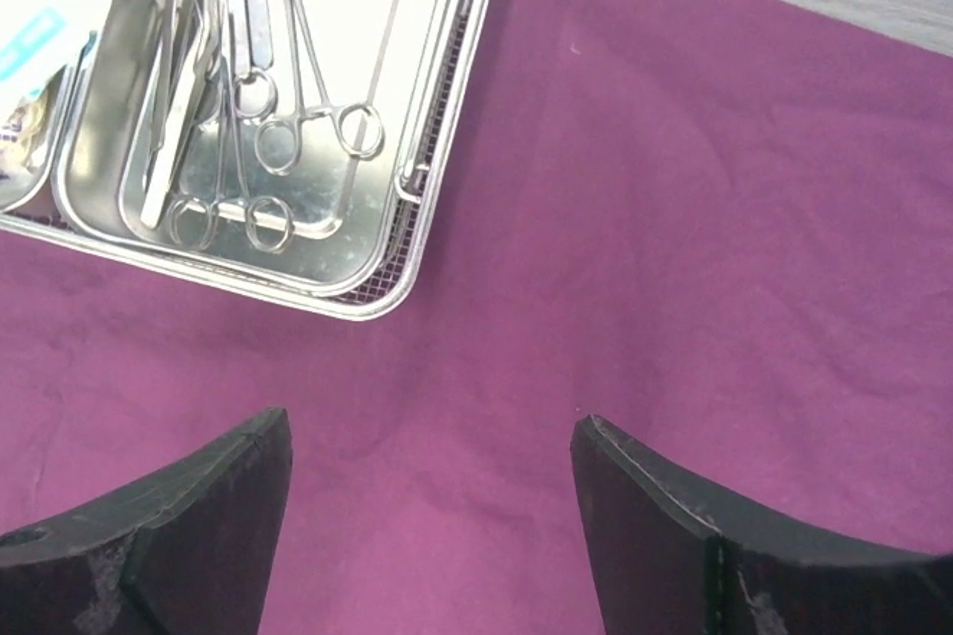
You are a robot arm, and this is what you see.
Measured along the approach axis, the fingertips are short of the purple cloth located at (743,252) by 172 mm.
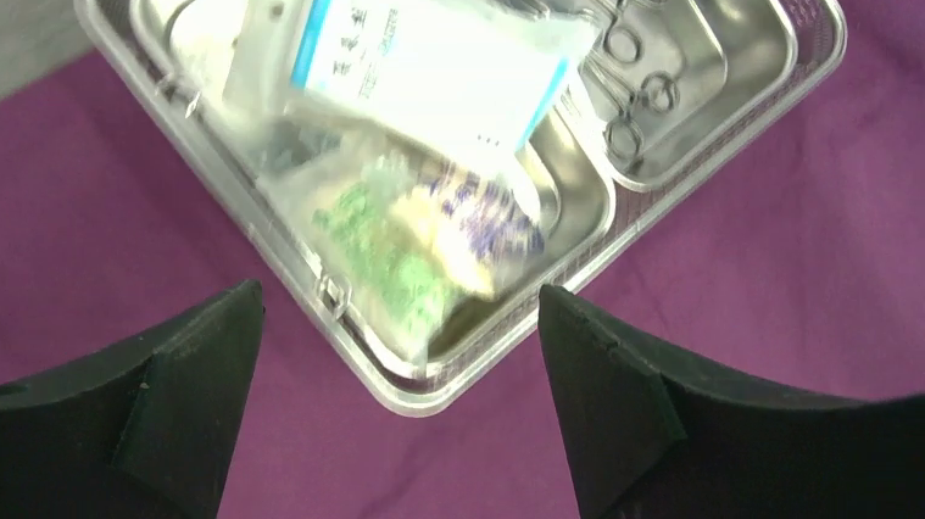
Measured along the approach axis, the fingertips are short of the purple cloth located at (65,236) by 89 mm.
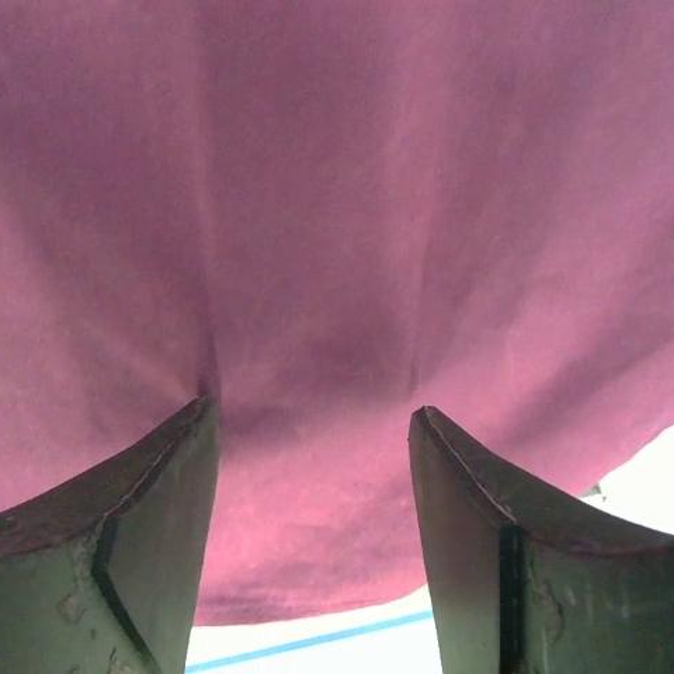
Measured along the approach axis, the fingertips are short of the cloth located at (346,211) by 21 mm.
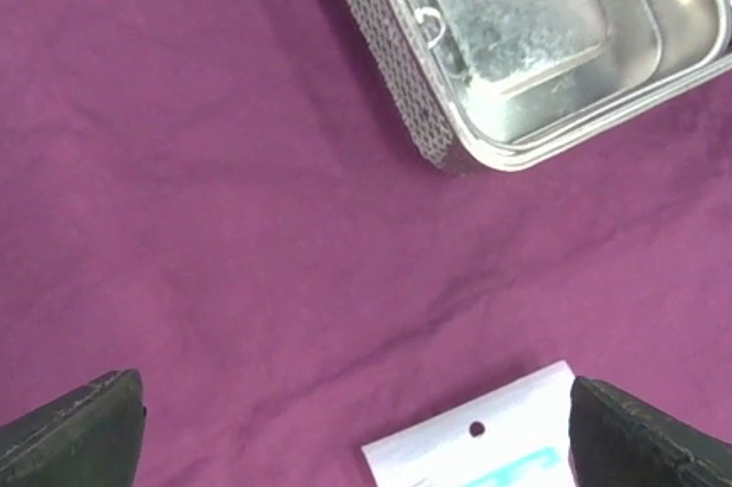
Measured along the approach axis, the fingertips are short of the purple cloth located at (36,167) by 177 mm.
